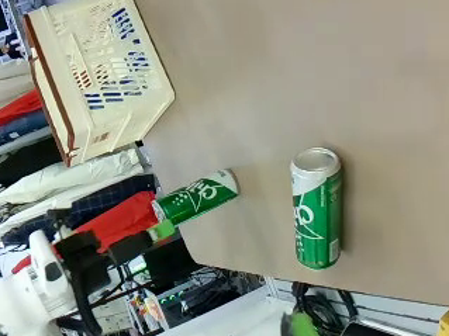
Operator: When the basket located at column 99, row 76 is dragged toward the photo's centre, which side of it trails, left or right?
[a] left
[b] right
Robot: a
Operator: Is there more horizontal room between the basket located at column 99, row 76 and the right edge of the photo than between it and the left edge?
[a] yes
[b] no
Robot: a
